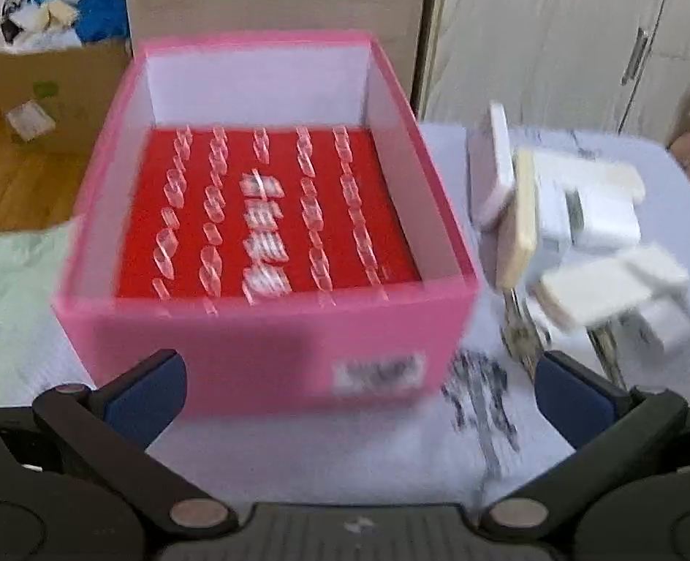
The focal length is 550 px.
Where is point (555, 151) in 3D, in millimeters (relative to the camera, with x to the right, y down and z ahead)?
(215, -128, 519)

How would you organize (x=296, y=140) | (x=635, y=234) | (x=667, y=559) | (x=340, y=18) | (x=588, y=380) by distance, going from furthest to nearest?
1. (x=340, y=18)
2. (x=296, y=140)
3. (x=635, y=234)
4. (x=588, y=380)
5. (x=667, y=559)

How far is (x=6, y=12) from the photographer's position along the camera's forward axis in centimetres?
86.7

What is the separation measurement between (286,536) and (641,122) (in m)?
1.025

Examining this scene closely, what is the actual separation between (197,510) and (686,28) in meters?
0.994

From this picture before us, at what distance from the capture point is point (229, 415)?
312 millimetres

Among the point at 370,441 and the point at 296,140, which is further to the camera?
the point at 296,140

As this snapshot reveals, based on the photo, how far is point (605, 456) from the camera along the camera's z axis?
0.234 feet

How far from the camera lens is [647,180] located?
1.645 ft

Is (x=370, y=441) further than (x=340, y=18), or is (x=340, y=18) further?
(x=340, y=18)

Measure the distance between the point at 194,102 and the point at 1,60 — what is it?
0.701 metres

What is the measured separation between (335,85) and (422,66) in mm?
395

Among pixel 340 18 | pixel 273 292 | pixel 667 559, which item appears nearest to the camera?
pixel 667 559

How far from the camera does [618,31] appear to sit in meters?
0.729

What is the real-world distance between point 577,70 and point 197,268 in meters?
0.719

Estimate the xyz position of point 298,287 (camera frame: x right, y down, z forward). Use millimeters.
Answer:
(-30, 4, 355)

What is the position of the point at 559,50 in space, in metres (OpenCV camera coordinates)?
(0.338, -0.355, 0.755)

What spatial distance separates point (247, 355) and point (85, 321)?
0.081 metres

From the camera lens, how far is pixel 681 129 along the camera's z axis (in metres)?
0.882

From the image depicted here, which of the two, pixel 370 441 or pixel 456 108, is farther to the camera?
pixel 456 108

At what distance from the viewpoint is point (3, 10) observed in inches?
34.09

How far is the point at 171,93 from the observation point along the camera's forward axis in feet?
1.453

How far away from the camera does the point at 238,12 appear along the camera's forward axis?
2.355 ft
